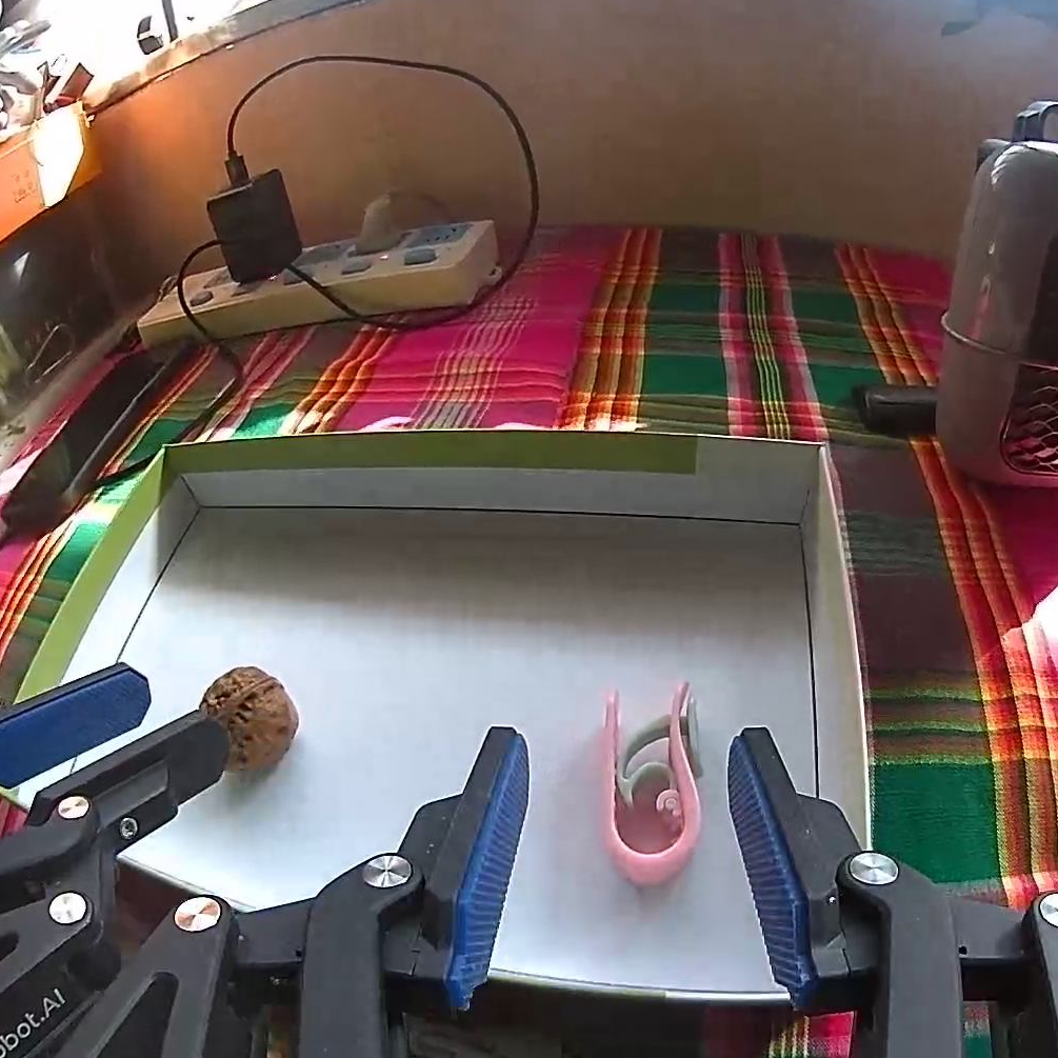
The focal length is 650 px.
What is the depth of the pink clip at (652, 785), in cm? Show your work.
Physical size ≈ 2.0 cm
Edges: (606, 785), (696, 785)
Size in the image = 696 − 606 = 90 px
Distance from the camera = focal length × physical size / size in the image = 650 × 2.0 / 90 = 14.4 cm
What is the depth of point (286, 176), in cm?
36.9
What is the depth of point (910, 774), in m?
0.155
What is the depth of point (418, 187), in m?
0.379
